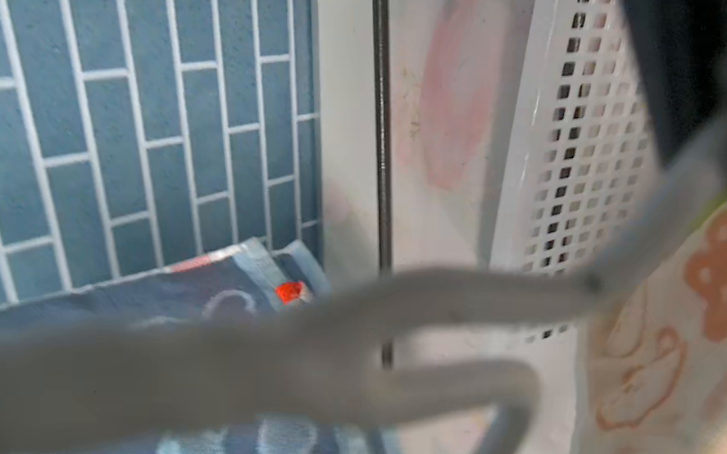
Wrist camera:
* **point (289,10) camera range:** 21.6 inches.
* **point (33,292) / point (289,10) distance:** 12.7 inches.
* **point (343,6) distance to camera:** 20.1 inches.
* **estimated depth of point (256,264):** 17.2 inches.
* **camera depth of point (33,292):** 18.8 inches.
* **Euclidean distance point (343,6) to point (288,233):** 9.2 inches.
